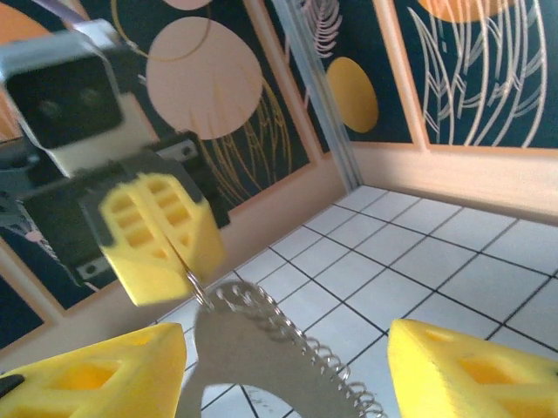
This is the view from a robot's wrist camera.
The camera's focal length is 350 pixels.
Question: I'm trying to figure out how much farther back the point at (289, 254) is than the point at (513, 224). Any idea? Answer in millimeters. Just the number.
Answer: 215

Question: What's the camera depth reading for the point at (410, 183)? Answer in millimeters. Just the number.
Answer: 780

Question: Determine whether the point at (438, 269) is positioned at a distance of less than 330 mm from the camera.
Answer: No.

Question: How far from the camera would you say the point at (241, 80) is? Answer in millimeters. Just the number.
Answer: 786

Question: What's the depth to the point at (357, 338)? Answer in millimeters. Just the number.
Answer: 485

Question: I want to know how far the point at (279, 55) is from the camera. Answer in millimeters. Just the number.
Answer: 809

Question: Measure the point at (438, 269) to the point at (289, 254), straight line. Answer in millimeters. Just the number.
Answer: 322

